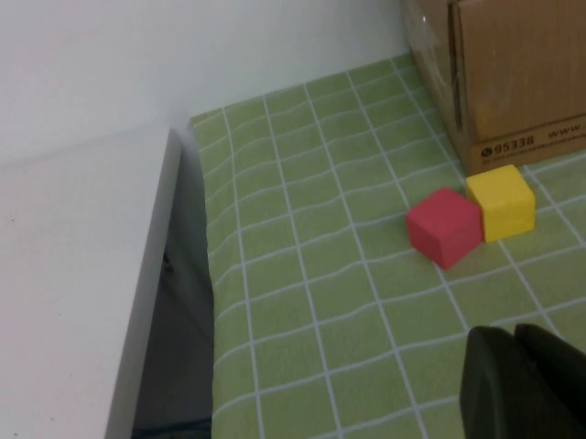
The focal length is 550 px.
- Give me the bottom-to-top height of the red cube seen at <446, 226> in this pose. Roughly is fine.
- 39 millimetres
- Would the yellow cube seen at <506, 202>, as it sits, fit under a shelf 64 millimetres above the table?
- yes
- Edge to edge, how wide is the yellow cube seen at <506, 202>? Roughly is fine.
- 38 millimetres
